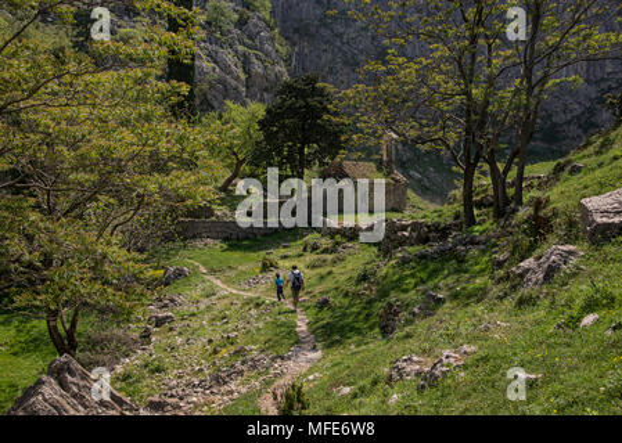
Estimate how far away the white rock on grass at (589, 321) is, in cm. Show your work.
Edge pixels: (579, 326), (598, 314)
True size ≈ 38.9 cm
Size in the image = √((598 − 579)² + (326 − 314)²) = 22 px
Focal length ≈ 400 px
Depth = focal length × true size / size in the image = 400 × 38.9 / 22 = 707.3 cm
